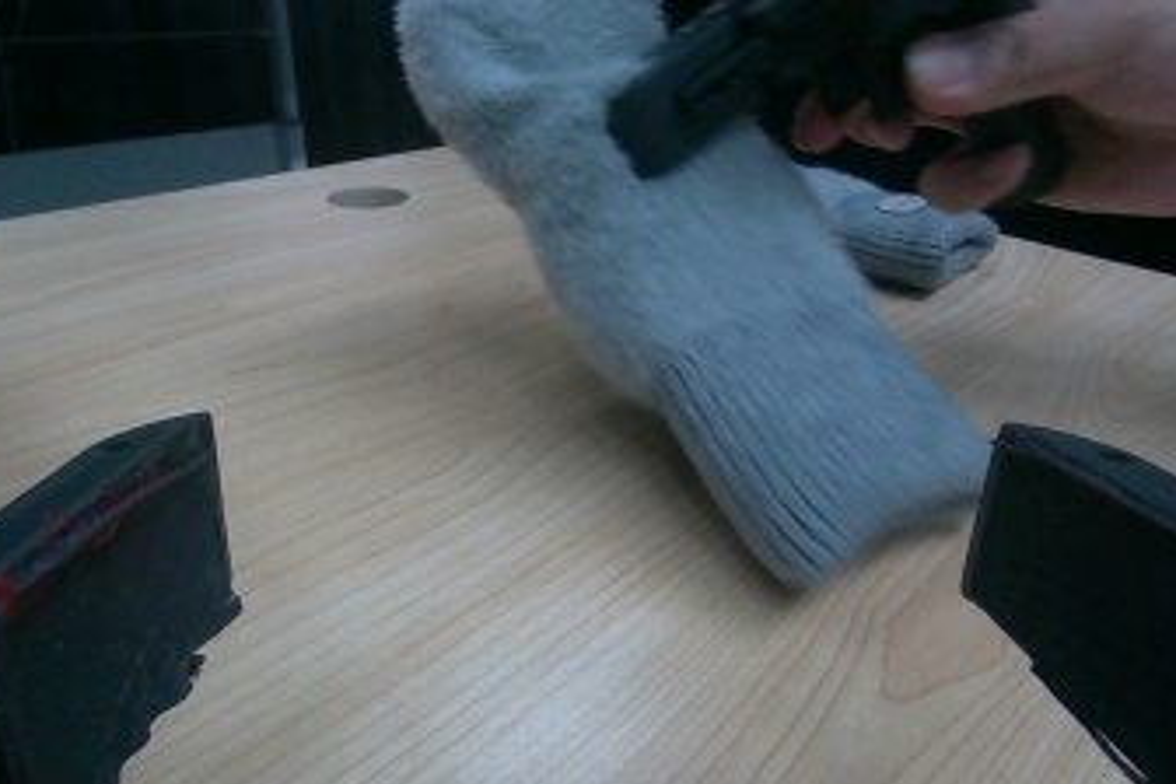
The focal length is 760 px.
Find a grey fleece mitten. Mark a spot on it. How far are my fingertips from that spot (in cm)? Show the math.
Where the fingertips would meet: at (594, 463), depth ≈ 11.2 cm
Grey fleece mitten: at (698, 271), depth ≈ 20.0 cm
Forward = object depth − fingertip depth = 20.0 − 11.2 = 8.8 cm
Right of the fingertips ≈ 3.6 cm
Down from the fingertips ≈ -4.6 cm
Distance = √(forward² + right² + down²) = √(8.8² + 3.6² + (-4.6)²) = 10.6 cm
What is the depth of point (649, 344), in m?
0.199
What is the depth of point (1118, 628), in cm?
7.0
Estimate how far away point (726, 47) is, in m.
0.190
